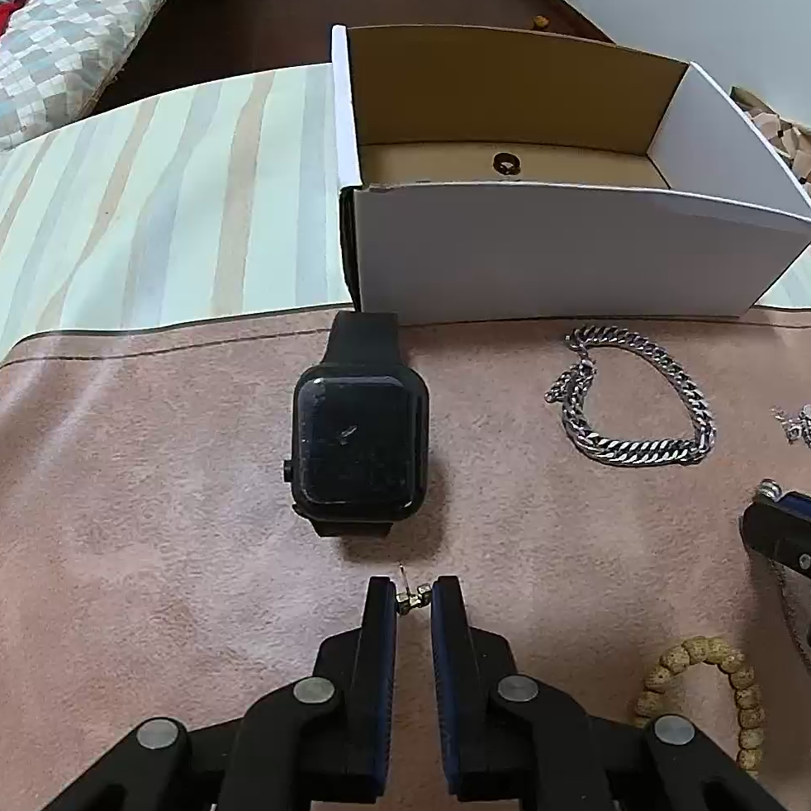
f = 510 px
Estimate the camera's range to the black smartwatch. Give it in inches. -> Maybe 5 in.
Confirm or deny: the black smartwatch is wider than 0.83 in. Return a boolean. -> true
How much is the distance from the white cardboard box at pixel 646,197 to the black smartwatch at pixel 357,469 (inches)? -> It comes to 5 in.
